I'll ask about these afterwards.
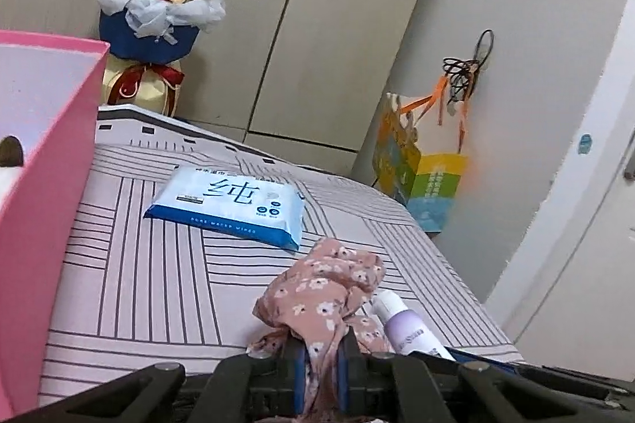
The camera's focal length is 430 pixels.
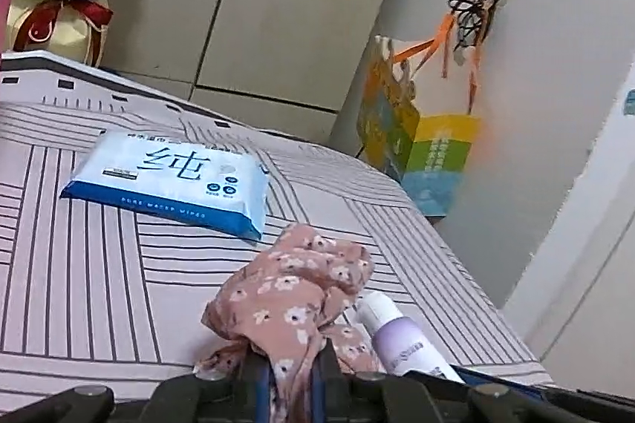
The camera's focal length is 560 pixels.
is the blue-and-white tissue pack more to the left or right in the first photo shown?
Left.
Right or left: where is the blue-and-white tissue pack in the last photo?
Left.
